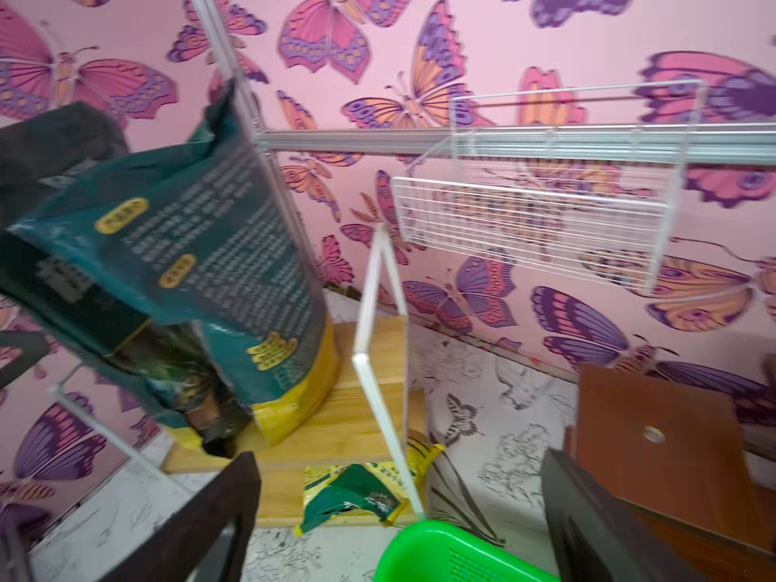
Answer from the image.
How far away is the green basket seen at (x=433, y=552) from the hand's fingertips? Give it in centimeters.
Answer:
About 38.9 cm
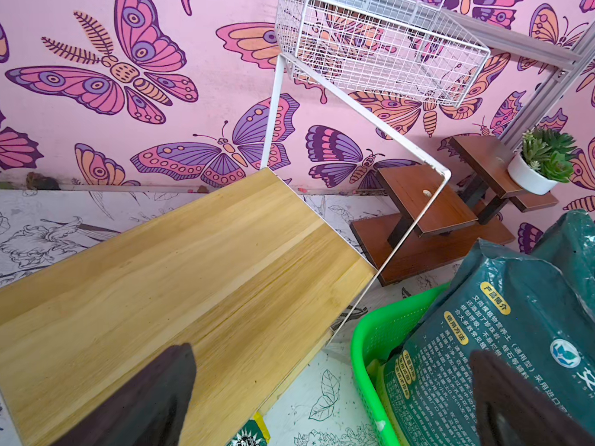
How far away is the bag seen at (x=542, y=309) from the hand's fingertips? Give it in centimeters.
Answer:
About 22.3 cm
